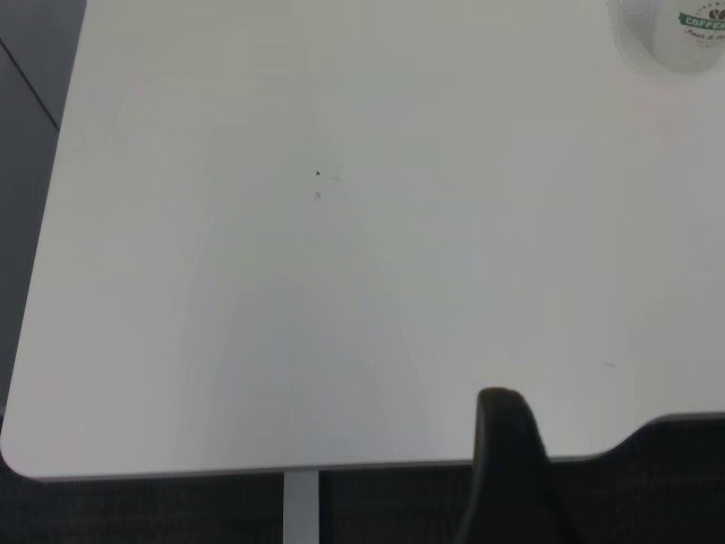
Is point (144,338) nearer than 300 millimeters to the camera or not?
no
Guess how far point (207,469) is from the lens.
469 millimeters
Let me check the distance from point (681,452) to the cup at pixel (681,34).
900 millimeters
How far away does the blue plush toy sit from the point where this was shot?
not in view
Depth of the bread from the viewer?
bread not visible
